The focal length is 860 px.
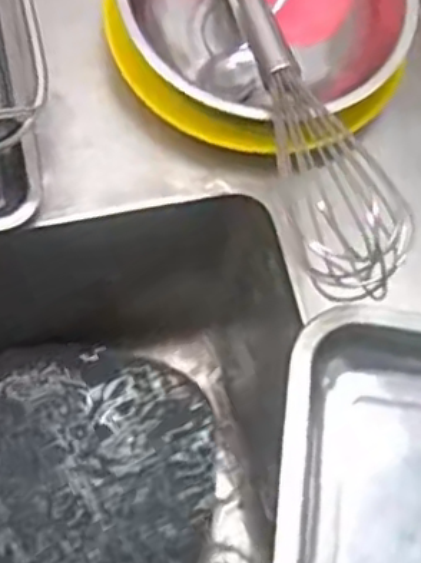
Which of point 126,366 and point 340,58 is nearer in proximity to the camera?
point 340,58

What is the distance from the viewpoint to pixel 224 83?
595 millimetres

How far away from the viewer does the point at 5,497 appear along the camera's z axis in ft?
2.48

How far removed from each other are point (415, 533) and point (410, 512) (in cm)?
1.3

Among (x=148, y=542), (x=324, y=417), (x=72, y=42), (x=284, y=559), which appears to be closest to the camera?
(x=284, y=559)

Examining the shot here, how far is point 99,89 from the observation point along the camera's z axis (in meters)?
0.60

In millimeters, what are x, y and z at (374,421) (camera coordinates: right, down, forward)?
(102, 88, 547)

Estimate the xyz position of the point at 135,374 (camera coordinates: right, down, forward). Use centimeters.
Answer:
(-7.1, 8.7, 80.7)

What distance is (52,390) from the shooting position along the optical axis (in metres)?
0.79

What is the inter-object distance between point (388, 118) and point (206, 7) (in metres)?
0.16

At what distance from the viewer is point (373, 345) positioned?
1.799 feet

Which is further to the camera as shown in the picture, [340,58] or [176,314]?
[176,314]

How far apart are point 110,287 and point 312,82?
289 mm

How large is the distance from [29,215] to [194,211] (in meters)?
0.25

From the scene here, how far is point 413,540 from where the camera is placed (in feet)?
1.72

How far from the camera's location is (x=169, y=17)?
624 mm

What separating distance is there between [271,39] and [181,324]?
0.35m

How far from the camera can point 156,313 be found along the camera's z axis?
829mm

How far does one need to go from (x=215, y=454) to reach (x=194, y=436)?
0.03 meters

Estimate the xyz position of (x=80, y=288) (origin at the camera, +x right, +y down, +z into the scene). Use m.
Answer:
(-0.123, 0.007, 0.806)

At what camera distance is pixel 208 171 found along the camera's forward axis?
0.59 m

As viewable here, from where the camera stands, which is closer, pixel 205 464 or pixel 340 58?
pixel 340 58

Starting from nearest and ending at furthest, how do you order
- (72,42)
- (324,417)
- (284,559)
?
(284,559) → (324,417) → (72,42)
